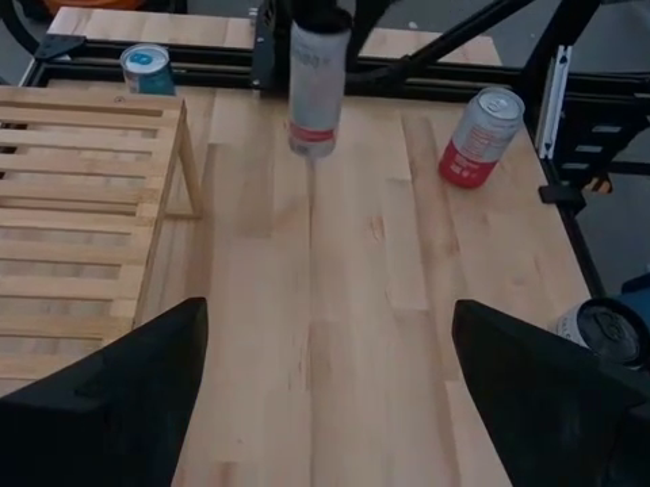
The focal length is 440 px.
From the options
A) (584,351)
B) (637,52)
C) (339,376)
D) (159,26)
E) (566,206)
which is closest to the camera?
(584,351)

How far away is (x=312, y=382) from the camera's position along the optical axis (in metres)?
0.43

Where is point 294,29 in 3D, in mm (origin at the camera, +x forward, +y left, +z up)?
(411, 29, 201)

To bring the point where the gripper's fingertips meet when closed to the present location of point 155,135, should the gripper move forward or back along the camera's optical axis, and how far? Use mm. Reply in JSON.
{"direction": "forward", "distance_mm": 257}

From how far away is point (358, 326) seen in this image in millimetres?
472

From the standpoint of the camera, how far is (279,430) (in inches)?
15.93

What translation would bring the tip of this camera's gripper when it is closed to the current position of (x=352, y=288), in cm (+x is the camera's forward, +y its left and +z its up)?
(38.6, -2.6, -3.1)

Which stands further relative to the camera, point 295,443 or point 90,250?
point 295,443

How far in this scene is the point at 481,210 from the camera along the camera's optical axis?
0.58m

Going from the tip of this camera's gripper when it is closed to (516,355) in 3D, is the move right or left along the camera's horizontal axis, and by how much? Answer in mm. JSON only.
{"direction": "right", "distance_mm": 32}

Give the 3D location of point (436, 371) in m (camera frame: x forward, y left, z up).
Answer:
(0.457, -0.114, -0.132)

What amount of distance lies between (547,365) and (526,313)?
0.47m

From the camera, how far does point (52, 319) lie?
26.6 cm

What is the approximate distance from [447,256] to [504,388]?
0.46 m

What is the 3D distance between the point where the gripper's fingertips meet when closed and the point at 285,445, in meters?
0.34

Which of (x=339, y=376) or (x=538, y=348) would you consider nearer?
(x=538, y=348)

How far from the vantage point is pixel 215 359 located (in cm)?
43.3

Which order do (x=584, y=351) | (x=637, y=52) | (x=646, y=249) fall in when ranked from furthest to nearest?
(x=637, y=52) > (x=646, y=249) > (x=584, y=351)

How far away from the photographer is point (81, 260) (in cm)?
28.9

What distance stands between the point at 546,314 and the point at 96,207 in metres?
0.48

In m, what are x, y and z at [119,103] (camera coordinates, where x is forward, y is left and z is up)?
(0.377, 0.181, 0.124)

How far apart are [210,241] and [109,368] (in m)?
0.45

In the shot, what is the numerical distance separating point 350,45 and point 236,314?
11.52 inches

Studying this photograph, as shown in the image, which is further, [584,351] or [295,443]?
[295,443]

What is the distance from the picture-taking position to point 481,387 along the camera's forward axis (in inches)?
3.84

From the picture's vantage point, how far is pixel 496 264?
539 millimetres

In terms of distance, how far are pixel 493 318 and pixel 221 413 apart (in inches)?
14.48
